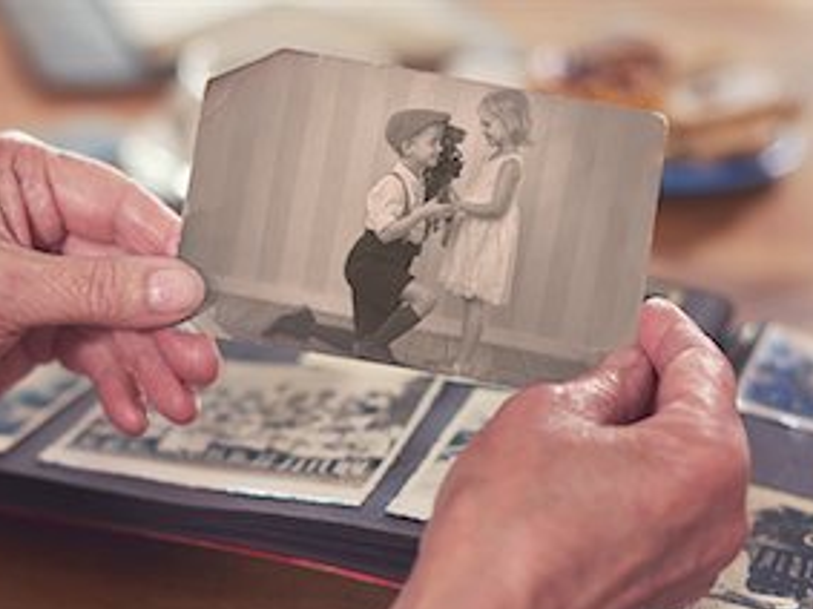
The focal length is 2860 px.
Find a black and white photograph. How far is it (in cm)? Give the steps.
Position in the image: (423, 219)
Edge pixels: (193, 185), (647, 248)
Apparent size = √((647 − 193)² + (248 − 185)²) = 458 px
Physical size ≈ 13.3 cm
Depth = focal length × physical size / apparent size = 2860 × 13.3 / 458 = 83.1 cm
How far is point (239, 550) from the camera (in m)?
0.88
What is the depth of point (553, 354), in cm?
82.4
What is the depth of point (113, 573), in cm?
89.4
